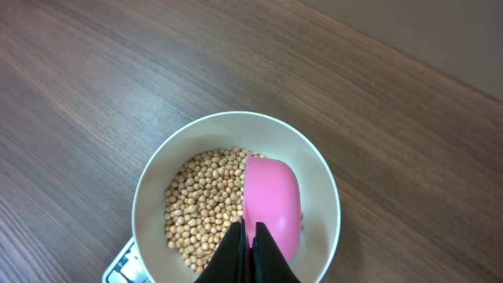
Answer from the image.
<question>what sideways move puts the gripper in line with the bowl at (324, 185), in centimeters? Reply in plain English.</question>
<answer>Maybe 6.4 cm right.</answer>
<question>Could you estimate how far the bowl at (324, 185) is from the camera, in centimeters? Reply in plain English.</question>
<answer>Roughly 22.0 cm.</answer>
